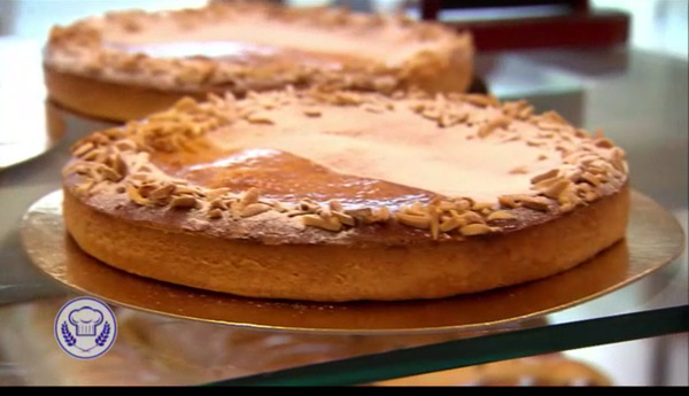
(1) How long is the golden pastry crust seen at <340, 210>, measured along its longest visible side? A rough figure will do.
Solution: around 24 centimeters
